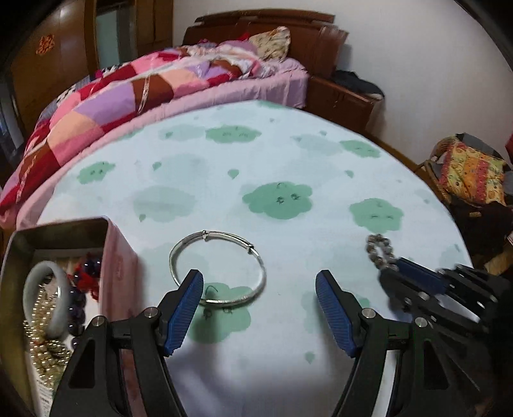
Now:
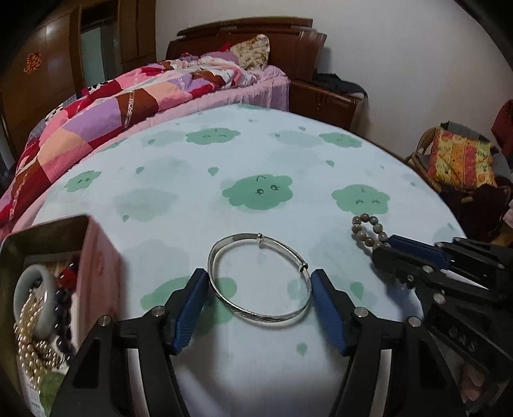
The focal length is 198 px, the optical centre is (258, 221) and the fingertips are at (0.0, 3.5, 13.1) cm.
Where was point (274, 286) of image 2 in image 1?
[288, 296]
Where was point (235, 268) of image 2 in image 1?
[252, 278]
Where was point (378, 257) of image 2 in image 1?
[384, 278]
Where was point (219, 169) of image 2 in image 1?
[240, 172]
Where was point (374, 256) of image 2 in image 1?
[381, 276]
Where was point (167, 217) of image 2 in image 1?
[186, 219]
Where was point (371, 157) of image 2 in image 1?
[388, 170]
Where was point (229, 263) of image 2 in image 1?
[247, 272]
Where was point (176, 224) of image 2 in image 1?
[196, 228]
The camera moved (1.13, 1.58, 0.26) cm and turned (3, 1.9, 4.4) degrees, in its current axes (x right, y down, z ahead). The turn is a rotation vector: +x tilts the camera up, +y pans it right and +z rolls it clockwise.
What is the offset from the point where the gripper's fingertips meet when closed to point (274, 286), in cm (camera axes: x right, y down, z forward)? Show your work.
Match in image 1: (288, 296)
Lens distortion: too large to triangulate
Estimated depth ≈ 12.7 cm
Right of the camera ≈ 1.0 cm
Down from the camera ≈ 4.4 cm
Offset = (right, down, depth) − fingertips = (1.0, 4.4, 12.7) − (0.0, 3.5, 13.1) = (1.0, 0.9, -0.4) cm
Between the fingers? yes
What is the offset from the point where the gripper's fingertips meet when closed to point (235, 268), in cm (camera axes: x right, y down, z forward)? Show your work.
Match in image 1: (252, 278)
Lens distortion: small
Without the rotation = (252, 278) rotated by (-3, -1.9, -4.4) degrees = (250, 290)
Shift in y = 290 − 268 = 22 px
Pixels from centre = 290 − 221 = 69 px
Depth = (focal length × move down − pixels from centre × move ahead) ÷ shift = (198 × 1.58 − 69 × 0.26) ÷ 22 = (312.84 − 17.94) ÷ 22 = 294.9 ÷ 22 = 13.4 cm
Right of the camera = (x − centre x) × depth ÷ focal length = (235 − 258) × 13.4 ÷ 198 = -1.6 cm
Down from the camera = (y − centre y) × depth ÷ focal length = (268 − 221) × 13.4 ÷ 198 = 3.2 cm
Offset = (right, down, depth) − fingertips = (-1.6, 3.2, 13.4) − (0.0, 3.5, 13.1) = (-1.6, -0.3, 0.3) cm
Between the fingers? yes
